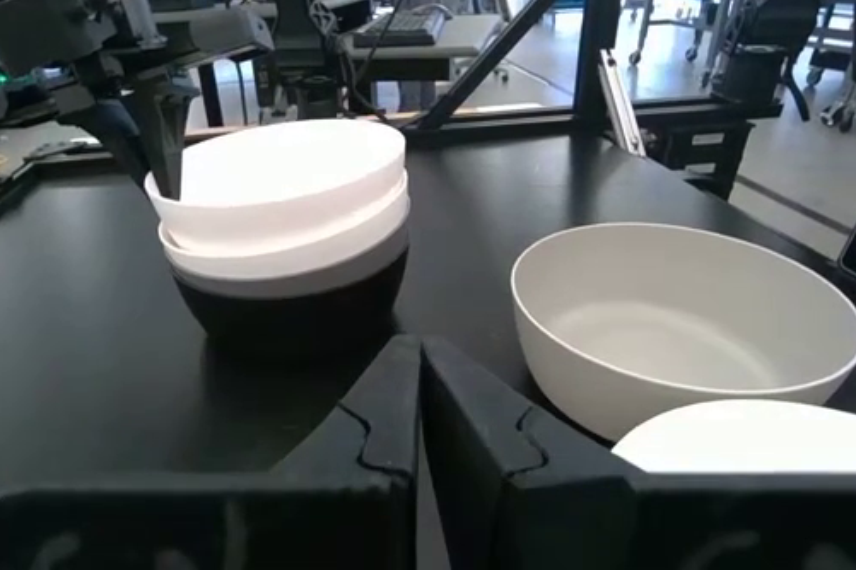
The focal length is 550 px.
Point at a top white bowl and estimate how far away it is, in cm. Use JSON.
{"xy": [282, 176], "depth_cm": 40.1}
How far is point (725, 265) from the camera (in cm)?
32.0
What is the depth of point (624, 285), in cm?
35.6
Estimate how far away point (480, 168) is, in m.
0.635
